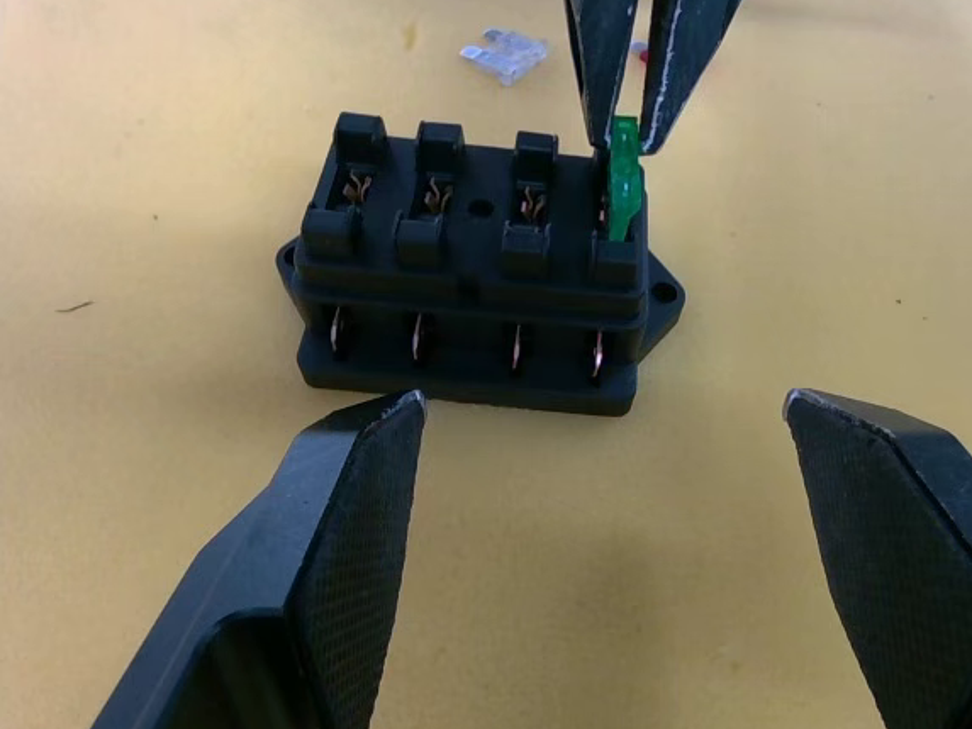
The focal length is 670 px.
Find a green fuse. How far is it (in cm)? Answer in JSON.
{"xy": [623, 177], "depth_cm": 12.1}
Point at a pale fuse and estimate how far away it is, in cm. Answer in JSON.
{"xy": [508, 56], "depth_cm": 19.6}
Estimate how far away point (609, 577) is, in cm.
12.0
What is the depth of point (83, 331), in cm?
14.2
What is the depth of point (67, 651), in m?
0.110
